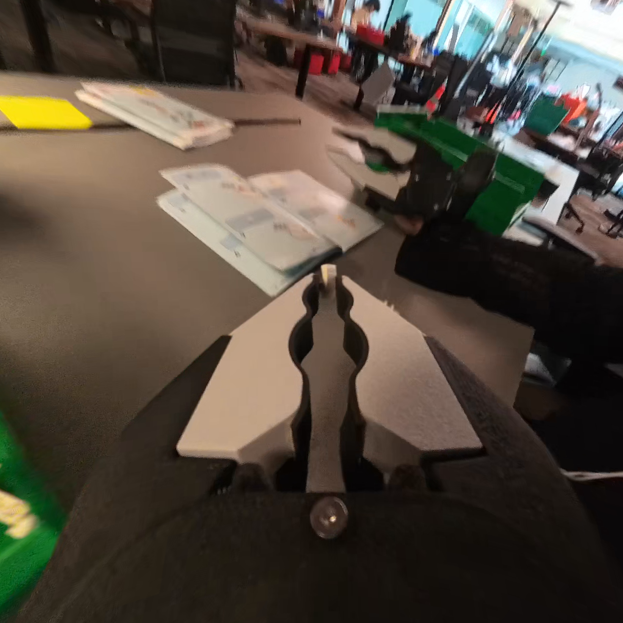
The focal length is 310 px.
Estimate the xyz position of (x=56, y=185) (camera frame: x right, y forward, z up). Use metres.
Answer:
(-0.250, 0.320, 0.126)

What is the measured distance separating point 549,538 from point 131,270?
0.990ft

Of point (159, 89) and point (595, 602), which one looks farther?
point (159, 89)

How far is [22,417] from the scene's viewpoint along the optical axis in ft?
0.593

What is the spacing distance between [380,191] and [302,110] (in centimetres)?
52.0

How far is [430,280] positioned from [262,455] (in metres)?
0.340

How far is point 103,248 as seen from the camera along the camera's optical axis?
11.00 inches

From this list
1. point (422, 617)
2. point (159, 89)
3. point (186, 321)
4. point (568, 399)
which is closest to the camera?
point (422, 617)

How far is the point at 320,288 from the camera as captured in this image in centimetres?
14.3

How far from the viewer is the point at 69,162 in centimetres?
35.1

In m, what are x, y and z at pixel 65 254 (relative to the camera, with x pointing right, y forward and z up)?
(-0.200, 0.265, 0.048)

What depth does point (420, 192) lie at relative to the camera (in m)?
0.359

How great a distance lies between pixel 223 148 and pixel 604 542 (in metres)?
0.592

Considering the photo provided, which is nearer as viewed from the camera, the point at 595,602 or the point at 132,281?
the point at 595,602

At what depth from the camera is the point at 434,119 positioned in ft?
2.058

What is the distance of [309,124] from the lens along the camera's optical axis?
0.681 m

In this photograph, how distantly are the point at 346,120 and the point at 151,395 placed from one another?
164.41 inches

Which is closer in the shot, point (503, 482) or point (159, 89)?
point (503, 482)

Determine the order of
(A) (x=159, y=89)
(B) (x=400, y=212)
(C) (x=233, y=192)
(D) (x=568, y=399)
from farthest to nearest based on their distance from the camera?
(A) (x=159, y=89)
(D) (x=568, y=399)
(B) (x=400, y=212)
(C) (x=233, y=192)

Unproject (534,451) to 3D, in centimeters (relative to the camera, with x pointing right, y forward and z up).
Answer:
(4.7, 6.1, -2.9)

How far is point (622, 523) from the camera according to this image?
0.186m

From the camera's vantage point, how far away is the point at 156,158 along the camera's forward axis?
404 mm

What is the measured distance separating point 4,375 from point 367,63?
526.0 cm
